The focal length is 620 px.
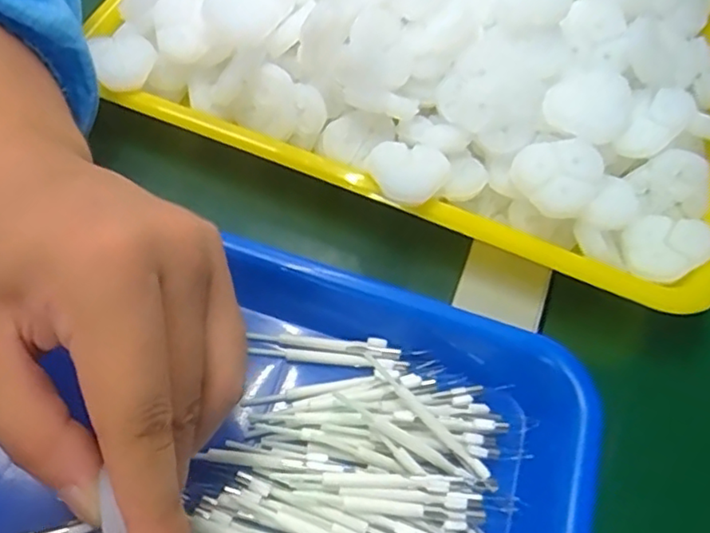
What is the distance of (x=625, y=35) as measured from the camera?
0.32m

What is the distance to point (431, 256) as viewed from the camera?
319 millimetres

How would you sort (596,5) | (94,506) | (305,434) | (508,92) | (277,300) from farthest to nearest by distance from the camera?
(596,5) > (508,92) > (277,300) > (305,434) > (94,506)

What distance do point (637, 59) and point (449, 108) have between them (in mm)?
94

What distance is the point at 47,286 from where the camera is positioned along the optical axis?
153 millimetres

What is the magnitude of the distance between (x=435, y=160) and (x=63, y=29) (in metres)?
0.17

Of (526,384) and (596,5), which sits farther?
(596,5)

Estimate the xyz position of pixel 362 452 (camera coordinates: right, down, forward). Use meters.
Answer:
(0.002, 0.072, 0.242)

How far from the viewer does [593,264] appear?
0.954ft

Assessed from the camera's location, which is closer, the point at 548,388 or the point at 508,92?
the point at 548,388

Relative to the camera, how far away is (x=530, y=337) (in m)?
0.26

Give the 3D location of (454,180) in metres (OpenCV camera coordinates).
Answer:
(0.044, -0.039, 0.296)

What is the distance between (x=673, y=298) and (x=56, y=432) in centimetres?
25.1

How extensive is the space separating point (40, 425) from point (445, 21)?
257mm

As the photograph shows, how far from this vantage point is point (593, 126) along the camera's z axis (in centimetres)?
29.1

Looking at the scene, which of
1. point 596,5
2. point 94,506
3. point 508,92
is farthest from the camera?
point 596,5

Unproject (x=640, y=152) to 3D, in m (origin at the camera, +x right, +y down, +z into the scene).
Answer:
(0.132, -0.053, 0.311)

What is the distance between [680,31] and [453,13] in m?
0.12

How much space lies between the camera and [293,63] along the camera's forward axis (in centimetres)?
30.8

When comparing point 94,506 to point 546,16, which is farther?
point 546,16

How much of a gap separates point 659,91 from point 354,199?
15.2 cm

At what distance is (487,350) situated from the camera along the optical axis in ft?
0.88

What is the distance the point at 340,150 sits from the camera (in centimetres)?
31.0
